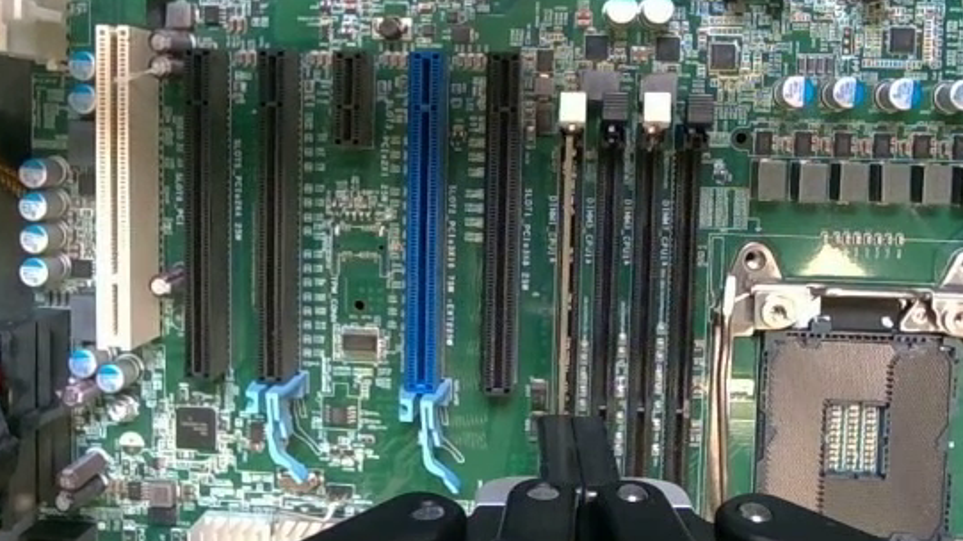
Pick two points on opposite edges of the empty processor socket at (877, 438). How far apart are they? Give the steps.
True size ≈ 4.9 cm
Endpoints: (760, 433), (943, 441)
Size in the image = √((943 - 760)² + (441 - 433)²) = 183 px
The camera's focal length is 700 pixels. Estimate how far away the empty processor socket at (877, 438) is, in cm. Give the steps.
Depth = focal length · true size / size in the image = 700 · 4.9 / 183 = 18.7 cm
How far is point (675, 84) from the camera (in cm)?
18.6
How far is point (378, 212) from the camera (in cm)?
19.5
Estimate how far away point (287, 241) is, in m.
0.194
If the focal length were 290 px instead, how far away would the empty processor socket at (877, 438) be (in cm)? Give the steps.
Depth = focal length · true size / size in the image = 290 · 4.9 / 183 = 7.8 cm
